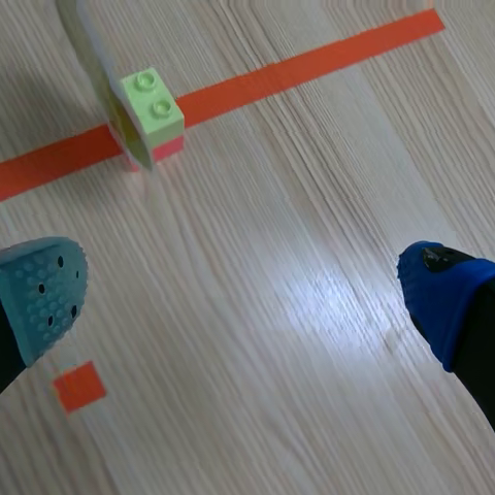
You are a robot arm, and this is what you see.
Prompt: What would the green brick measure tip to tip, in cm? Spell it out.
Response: three centimetres

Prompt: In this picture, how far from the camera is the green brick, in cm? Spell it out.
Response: nineteen centimetres

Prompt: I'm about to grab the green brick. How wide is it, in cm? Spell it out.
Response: two centimetres

